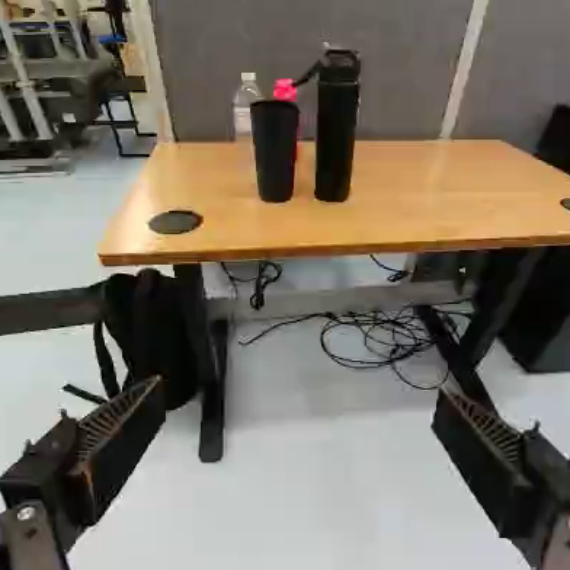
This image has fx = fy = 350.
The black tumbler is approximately 7 centimeters in width.
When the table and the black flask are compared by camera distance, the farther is the table.
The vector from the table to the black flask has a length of 29 centimeters.
